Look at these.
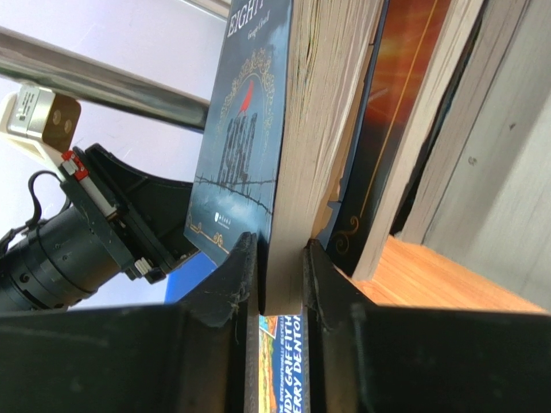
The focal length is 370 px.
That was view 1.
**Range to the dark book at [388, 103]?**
5.6 inches

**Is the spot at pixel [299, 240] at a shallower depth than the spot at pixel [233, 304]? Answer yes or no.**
no

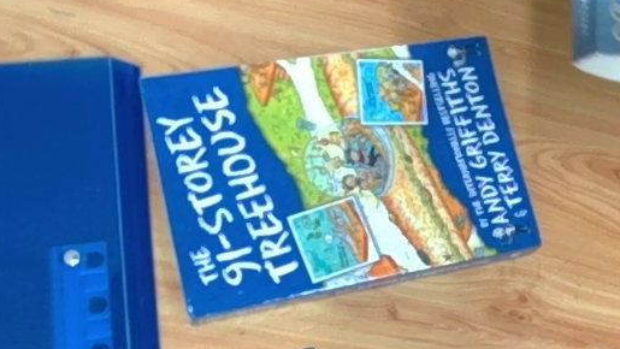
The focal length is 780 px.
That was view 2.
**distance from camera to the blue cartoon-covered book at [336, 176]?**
17.1 inches

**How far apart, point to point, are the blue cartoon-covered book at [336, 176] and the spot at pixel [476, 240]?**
3.3 inches

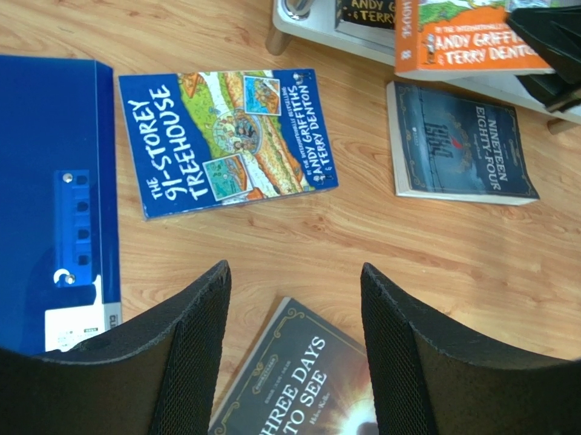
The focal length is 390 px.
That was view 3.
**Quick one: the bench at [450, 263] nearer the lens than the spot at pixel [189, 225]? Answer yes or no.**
no

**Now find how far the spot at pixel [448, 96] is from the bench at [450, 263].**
8.6 inches

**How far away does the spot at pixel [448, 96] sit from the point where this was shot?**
20.2 inches

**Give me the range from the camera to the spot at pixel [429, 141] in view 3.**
18.9 inches

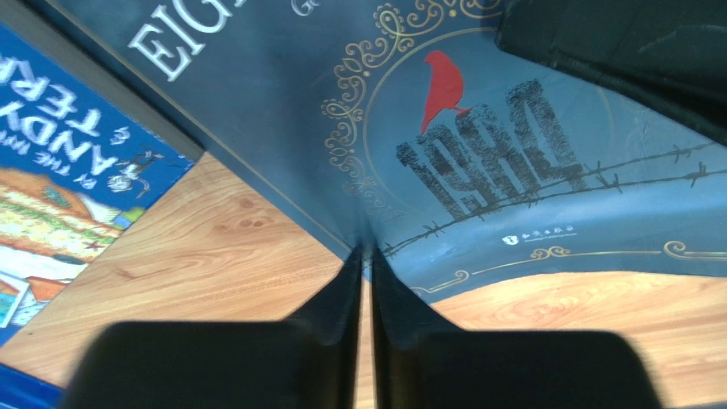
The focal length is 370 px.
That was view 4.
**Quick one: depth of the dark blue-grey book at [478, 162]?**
5.5 inches

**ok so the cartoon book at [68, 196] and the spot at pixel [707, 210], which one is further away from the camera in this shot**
the spot at pixel [707, 210]

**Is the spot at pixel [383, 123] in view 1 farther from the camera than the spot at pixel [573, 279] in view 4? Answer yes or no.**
no

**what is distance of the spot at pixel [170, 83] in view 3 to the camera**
14.5 inches

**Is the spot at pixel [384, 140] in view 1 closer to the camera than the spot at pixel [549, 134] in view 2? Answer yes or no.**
yes

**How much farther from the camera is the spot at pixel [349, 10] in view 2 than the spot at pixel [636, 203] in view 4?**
13.7 inches

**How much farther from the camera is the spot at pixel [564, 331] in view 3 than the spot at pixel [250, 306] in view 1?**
17.6 inches

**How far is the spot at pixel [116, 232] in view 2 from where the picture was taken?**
16.8 inches

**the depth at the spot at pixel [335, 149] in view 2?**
17.3 inches

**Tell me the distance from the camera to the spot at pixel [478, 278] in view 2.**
17.5 inches

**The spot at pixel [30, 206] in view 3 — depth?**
12.8 inches

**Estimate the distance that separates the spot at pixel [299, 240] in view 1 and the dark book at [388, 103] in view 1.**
2.6 inches

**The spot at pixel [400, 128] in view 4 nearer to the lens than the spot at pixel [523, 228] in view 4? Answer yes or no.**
yes

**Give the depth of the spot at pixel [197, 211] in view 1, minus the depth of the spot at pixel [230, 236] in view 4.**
1.5 inches

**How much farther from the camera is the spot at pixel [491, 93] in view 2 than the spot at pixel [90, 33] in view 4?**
14.2 inches

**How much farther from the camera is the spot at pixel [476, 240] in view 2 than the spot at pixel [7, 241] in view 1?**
7.1 inches

